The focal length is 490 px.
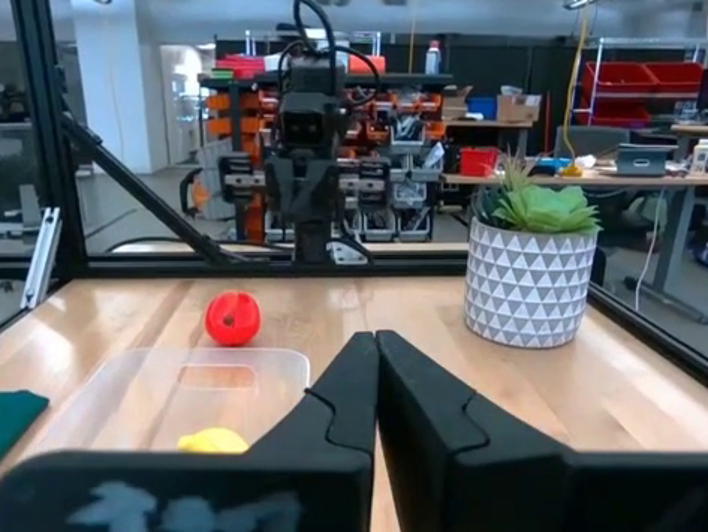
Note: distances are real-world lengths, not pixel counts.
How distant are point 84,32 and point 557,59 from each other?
4067 millimetres

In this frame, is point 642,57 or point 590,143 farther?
point 642,57

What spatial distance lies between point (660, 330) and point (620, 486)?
1.942 feet

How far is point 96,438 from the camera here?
35.8 centimetres

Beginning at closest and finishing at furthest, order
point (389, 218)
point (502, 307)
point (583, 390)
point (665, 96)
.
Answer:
1. point (583, 390)
2. point (502, 307)
3. point (389, 218)
4. point (665, 96)

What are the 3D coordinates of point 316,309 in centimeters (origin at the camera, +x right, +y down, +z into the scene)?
(-4.8, 5.5, 61.1)

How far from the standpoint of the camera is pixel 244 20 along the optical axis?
14.122 ft

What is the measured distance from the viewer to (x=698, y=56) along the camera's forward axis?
12.751 ft

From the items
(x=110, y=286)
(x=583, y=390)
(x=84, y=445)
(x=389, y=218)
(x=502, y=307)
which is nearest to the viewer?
(x=84, y=445)

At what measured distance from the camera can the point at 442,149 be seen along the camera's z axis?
2.16m

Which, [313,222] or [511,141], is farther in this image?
[511,141]

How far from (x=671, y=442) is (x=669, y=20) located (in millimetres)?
4620

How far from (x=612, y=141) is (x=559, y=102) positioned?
1278 millimetres

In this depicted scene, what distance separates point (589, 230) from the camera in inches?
19.49

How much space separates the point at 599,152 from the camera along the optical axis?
8.719ft

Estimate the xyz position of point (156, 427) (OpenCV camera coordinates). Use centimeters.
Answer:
(-15.8, 12.9, 37.6)

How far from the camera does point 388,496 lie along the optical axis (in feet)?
1.05

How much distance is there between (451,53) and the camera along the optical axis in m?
3.72

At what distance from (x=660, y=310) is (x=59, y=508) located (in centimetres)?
311.7

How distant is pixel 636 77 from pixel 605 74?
221 millimetres

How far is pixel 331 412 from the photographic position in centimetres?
6.7

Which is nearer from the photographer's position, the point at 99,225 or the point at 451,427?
the point at 451,427

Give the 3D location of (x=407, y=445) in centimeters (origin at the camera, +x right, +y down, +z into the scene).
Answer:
(0.8, 2.8, 7.7)
